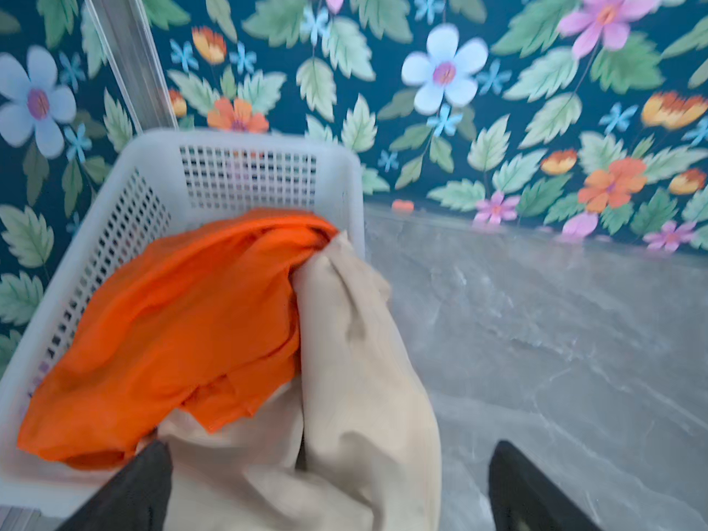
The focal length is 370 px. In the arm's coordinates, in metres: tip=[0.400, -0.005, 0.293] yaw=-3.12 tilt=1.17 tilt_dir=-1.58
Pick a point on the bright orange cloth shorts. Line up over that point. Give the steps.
Bright orange cloth shorts: pixel (180, 330)
Where the gripper would land: (313, 526)
Error right in the image ~ -0.090 m
Error up in the image ~ 0.100 m
Image right, in the arm's axes = (cos(yaw), sin(yaw)) = (cos(-3.12), sin(-3.12)) = (-1.000, -0.022)
Image up, in the arm's axes = (-sin(yaw), cos(yaw)) = (0.022, -1.000)
Move = error right * image right + error up * image up = -0.090 * (-1.000, -0.022) + 0.100 * (0.022, -1.000) = (0.092, -0.098) m
New position = tip + move = (0.400, -0.005) + (0.092, -0.098) = (0.492, -0.103) m
Length of the move = sqrt(0.092**2 + (-0.098)**2) = 0.134 m
Already lined up (within 0.02 m)? 0.134 >= 0.02, so no
